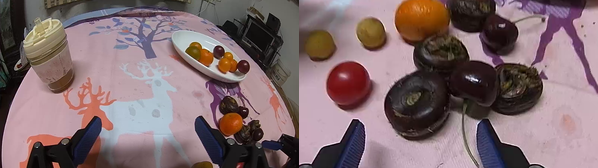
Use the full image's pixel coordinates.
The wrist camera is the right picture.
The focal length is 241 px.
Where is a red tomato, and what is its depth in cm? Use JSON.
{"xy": [348, 82], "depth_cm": 15.2}
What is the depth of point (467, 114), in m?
0.15
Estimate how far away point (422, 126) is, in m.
0.13
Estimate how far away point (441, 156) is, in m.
0.13
